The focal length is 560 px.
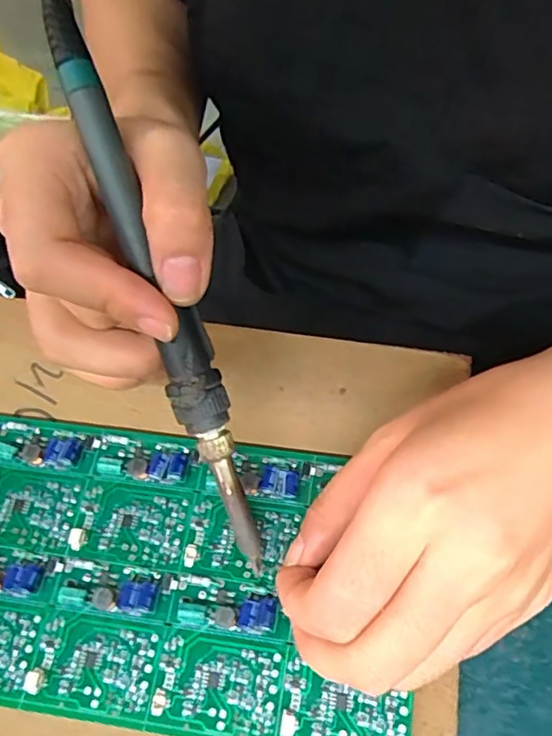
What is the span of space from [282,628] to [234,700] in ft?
0.09

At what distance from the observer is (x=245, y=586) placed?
0.20 meters

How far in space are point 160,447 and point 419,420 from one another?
0.11 meters

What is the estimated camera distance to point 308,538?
0.615 feet

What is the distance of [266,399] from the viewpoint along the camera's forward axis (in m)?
0.25

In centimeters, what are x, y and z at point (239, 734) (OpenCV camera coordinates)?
(-1.3, 12.5, 18.1)

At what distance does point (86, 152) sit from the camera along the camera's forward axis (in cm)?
18.7

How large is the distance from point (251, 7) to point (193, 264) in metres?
0.12

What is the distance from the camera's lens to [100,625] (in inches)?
7.90

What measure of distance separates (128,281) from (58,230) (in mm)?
24

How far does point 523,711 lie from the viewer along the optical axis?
19.9 centimetres

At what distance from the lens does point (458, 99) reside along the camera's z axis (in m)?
0.23

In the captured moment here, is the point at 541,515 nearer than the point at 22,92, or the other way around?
the point at 541,515

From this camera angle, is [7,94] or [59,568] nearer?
[59,568]

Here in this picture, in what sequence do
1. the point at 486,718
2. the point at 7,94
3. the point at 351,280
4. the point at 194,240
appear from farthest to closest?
the point at 7,94 → the point at 351,280 → the point at 486,718 → the point at 194,240

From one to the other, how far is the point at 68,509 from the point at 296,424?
9.9cm

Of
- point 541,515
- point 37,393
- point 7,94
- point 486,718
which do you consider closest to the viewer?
point 541,515

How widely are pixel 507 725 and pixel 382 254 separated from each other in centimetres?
26.2

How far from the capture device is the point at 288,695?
185mm

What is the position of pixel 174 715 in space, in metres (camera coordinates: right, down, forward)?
(-0.035, 0.120, 0.185)

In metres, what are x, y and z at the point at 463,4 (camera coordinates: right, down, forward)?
(0.065, -0.126, 0.204)

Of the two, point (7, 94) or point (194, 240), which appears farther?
point (7, 94)

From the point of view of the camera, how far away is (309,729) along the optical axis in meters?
0.18
